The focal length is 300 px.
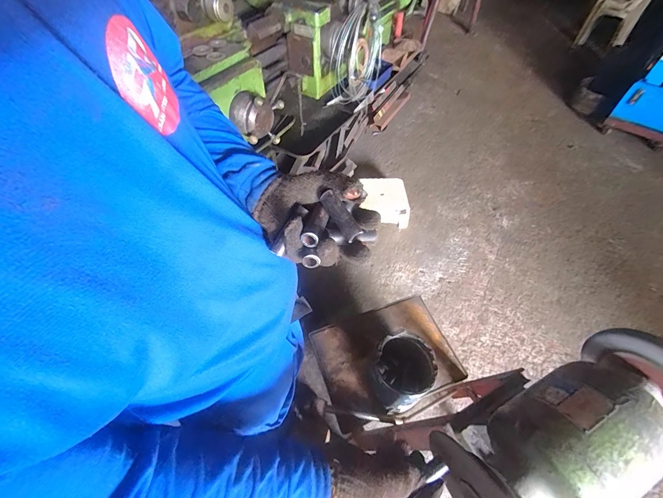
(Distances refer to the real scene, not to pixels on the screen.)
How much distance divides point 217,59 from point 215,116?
0.87 meters

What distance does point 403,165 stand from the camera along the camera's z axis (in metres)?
2.10

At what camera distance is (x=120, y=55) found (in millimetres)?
214

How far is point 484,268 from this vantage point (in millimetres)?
1616

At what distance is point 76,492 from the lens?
0.729 feet

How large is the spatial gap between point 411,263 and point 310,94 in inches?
40.52

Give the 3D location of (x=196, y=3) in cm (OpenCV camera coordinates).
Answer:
(-46.6, -84.3, 102.4)

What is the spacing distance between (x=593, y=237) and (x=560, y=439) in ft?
6.35

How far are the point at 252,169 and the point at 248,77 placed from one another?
95.9cm

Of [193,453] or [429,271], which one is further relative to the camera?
[429,271]

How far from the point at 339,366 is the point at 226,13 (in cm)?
129.5

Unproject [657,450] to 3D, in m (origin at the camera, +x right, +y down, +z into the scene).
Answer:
(0.420, 0.259, 0.383)

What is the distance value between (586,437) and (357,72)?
153.6 centimetres

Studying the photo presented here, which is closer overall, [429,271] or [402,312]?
[402,312]

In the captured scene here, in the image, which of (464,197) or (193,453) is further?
(464,197)

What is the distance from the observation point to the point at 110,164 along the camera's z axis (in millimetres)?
199

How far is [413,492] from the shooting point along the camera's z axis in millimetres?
397

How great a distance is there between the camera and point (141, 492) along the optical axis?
0.909 feet

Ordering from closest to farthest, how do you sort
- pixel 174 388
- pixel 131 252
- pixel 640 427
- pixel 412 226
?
pixel 131 252, pixel 174 388, pixel 640 427, pixel 412 226

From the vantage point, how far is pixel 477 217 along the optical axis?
1826 millimetres

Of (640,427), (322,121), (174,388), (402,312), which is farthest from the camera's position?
(322,121)

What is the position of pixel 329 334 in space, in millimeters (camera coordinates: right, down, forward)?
(-7, 305, 1066)

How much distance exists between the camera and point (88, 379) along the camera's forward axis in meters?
0.20
